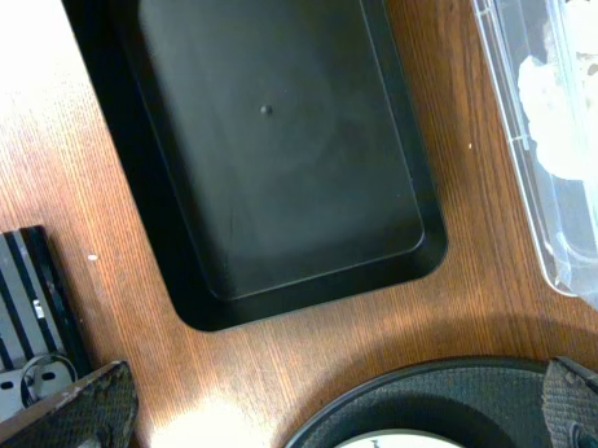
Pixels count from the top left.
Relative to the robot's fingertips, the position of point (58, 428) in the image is lower.
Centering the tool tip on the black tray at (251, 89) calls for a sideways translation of 6.4 cm left.
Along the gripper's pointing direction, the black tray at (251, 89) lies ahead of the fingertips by 23.9 cm.
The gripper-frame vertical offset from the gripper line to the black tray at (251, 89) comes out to 3.3 cm up.
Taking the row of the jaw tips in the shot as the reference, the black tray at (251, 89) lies above it.
